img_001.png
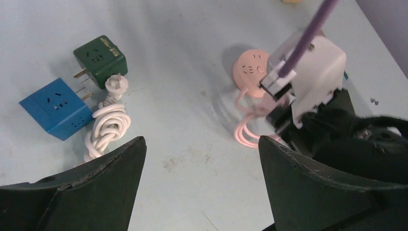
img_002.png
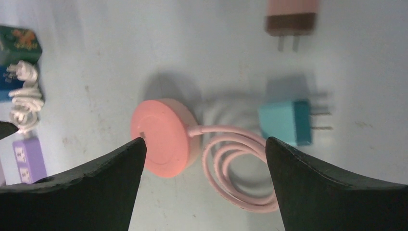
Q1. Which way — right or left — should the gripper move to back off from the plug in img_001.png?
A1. Right.

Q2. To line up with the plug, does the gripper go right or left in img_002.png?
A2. Right.

